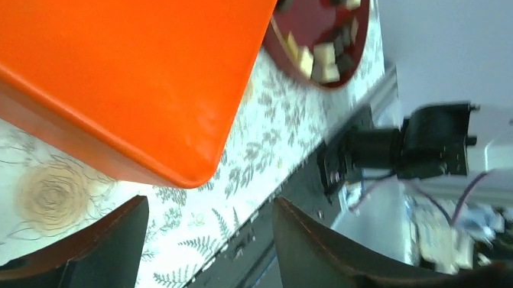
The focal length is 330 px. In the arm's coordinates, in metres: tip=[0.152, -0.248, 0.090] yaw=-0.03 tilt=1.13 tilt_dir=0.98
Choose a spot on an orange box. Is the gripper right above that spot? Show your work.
Orange box: at (106, 59)
Spot straight below the gripper: (111, 189)
Offset right in the picture ≈ -0.041 m
Offset up in the picture ≈ 0.059 m
Picture right, in the arm's axes = (cos(yaw), sin(yaw)) = (cos(-0.03), sin(-0.03)) = (1.000, -0.030)
Picture up, in the arm's axes = (-sin(yaw), cos(yaw)) = (0.030, 1.000)
Move = offset right · picture right + offset up · picture up = -0.041 · (1.000, -0.030) + 0.059 · (0.030, 1.000) = (-0.039, 0.060) m
Goal = tip + move = (0.152, -0.248) + (-0.039, 0.060) = (0.113, -0.188) m
Length of the move = √((-0.039)² + 0.060²) = 0.072 m
Lined up (within 0.02 m)? 0.072 ≥ 0.02, so no
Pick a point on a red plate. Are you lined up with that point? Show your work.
Red plate: at (311, 18)
Spot straight below the gripper: (111, 189)
Offset right in the picture ≈ 0.252 m
Offset up in the picture ≈ 0.184 m
Picture right, in the arm's axes = (cos(yaw), sin(yaw)) = (cos(-0.03), sin(-0.03)) = (1.000, -0.030)
Picture up, in the arm's axes = (-sin(yaw), cos(yaw)) = (0.030, 1.000)
Move = offset right · picture right + offset up · picture up = 0.252 · (1.000, -0.030) + 0.184 · (0.030, 1.000) = (0.258, 0.176) m
Goal = tip + move = (0.152, -0.248) + (0.258, 0.176) = (0.410, -0.072) m
Length of the move = √(0.258² + 0.176²) = 0.312 m
Lined up (within 0.02 m)? 0.312 ≥ 0.02, so no
